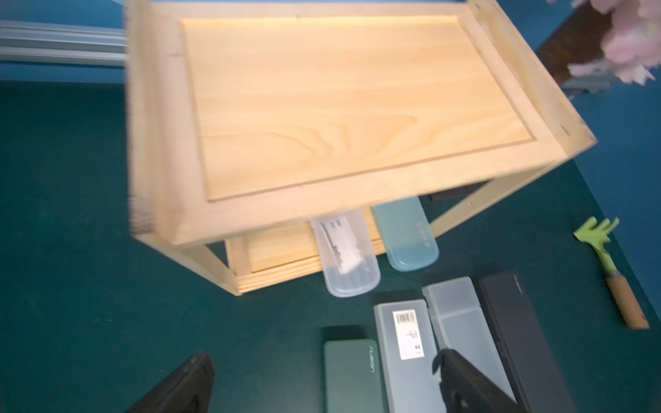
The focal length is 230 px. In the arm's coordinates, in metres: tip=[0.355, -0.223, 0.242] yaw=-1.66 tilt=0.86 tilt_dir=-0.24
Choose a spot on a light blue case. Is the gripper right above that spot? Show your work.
Light blue case: pixel (405, 230)
Going straight down, the gripper lands at: (298, 324)
Offset right in the image: about 0.145 m
Offset up in the image: about 0.116 m
Image right, in the arm's axes = (cos(yaw), sin(yaw)) = (cos(-1.66), sin(-1.66)) = (-0.089, -0.996)
Image up, in the arm's axes = (-sin(yaw), cos(yaw)) = (0.996, -0.089)
Move = offset right * image right + offset up * image up = 0.145 * (-0.089, -0.996) + 0.116 * (0.996, -0.089) = (0.103, -0.155) m
Target = tip + move = (0.355, -0.223) + (0.103, -0.155) = (0.458, -0.378) m
Length of the move = sqrt(0.103^2 + (-0.155)^2) = 0.186 m
Lined up (within 0.02 m)? 0.186 >= 0.02, so no
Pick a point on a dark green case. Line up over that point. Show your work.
Dark green case: pixel (352, 360)
Going straight down, the gripper lands at: (298, 324)
Offset right in the image: about 0.067 m
Offset up in the image: about -0.038 m
Image right, in the arm's axes = (cos(yaw), sin(yaw)) = (cos(-1.66), sin(-1.66)) = (-0.089, -0.996)
Image up, in the arm's axes = (-sin(yaw), cos(yaw)) = (0.996, -0.089)
Move = offset right * image right + offset up * image up = 0.067 * (-0.089, -0.996) + (-0.038) * (0.996, -0.089) = (-0.044, -0.063) m
Target = tip + move = (0.355, -0.223) + (-0.044, -0.063) = (0.311, -0.286) m
Length of the move = sqrt((-0.044)^2 + (-0.063)^2) = 0.077 m
Lined up before the move (within 0.02 m)? 0.077 >= 0.02, so no
